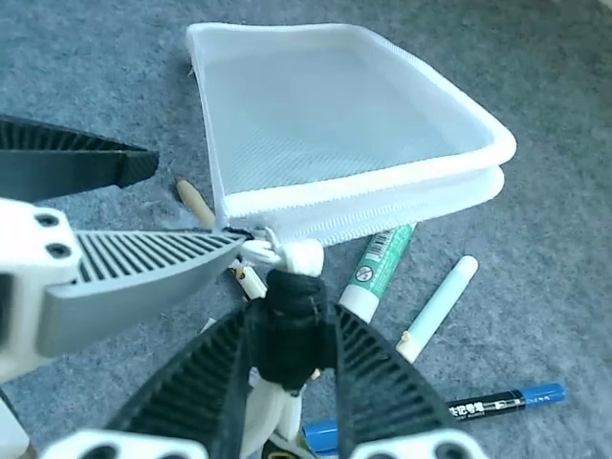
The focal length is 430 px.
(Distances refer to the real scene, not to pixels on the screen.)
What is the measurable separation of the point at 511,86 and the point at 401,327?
207mm

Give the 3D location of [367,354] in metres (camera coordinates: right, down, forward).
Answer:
(0.012, 0.030, 0.103)

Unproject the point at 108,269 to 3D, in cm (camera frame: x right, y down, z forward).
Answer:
(-4.9, 0.9, 10.1)

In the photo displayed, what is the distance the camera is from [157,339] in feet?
0.755

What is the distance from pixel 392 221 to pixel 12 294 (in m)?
0.132

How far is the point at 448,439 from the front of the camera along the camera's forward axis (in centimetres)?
7.6

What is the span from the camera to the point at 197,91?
0.994 ft

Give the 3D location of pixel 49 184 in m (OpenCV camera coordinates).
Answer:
(-0.097, -0.017, 0.156)

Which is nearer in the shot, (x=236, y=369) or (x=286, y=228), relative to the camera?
(x=236, y=369)

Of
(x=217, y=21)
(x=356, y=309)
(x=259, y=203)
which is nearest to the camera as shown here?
(x=259, y=203)

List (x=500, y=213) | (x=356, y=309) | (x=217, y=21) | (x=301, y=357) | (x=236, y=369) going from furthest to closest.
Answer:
(x=217, y=21), (x=500, y=213), (x=356, y=309), (x=301, y=357), (x=236, y=369)

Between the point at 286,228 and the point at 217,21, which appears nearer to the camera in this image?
the point at 286,228

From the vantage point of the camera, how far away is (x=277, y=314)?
0.396ft

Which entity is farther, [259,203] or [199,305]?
[199,305]

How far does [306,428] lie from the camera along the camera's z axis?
8.46 inches

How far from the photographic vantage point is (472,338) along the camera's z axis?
0.789 feet

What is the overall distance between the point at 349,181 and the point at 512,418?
157 millimetres

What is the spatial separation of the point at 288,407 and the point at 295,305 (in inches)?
1.25

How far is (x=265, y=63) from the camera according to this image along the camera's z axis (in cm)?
28.9

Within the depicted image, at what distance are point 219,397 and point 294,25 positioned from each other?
0.312 meters

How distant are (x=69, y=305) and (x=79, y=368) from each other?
16.1cm

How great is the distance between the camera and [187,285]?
0.385 feet

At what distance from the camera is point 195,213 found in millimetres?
258
